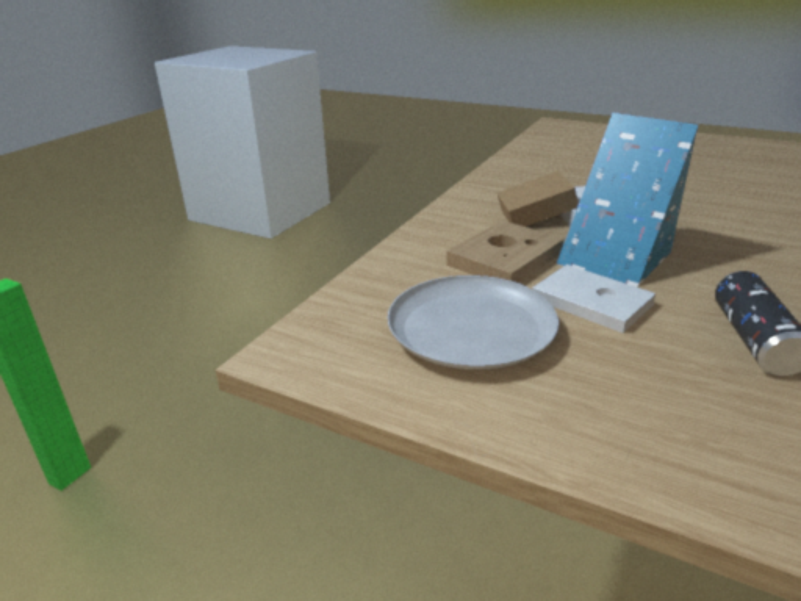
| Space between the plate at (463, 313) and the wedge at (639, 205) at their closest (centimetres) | 11.6 centimetres |
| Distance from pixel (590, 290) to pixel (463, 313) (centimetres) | 15.7 centimetres |
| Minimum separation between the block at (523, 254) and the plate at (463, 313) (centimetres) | 1.8 centimetres |
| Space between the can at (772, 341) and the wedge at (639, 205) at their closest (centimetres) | 9.0 centimetres |
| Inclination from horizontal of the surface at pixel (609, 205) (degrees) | 55° |
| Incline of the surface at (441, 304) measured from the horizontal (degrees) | 2° |
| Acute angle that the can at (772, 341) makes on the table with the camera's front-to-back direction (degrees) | 6° |
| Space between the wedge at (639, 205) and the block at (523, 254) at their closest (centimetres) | 0.8 centimetres |
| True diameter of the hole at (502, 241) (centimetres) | 4.0 centimetres |
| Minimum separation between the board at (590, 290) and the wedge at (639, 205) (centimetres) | 2.3 centimetres |
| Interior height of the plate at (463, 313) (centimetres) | 1.6 centimetres |
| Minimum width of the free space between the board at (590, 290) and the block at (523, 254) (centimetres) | 3.4 centimetres |
